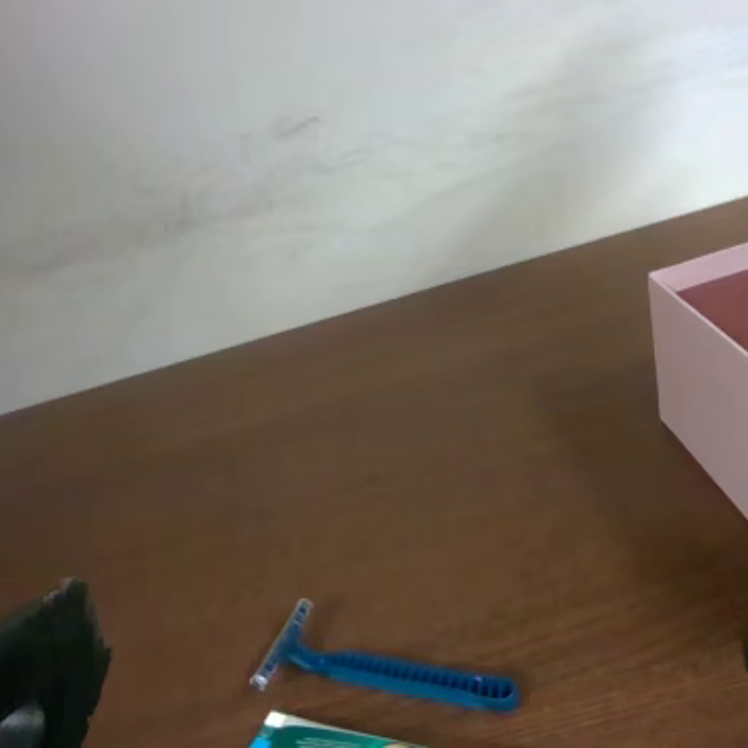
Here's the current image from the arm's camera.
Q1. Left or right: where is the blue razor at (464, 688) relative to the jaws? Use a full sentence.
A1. To line up with the blue razor at (464, 688), the gripper must shift right.

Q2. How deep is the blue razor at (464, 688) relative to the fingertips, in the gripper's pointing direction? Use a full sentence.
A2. The remaining forward travel before the fingers are even with the blue razor at (464, 688) is 116 mm.

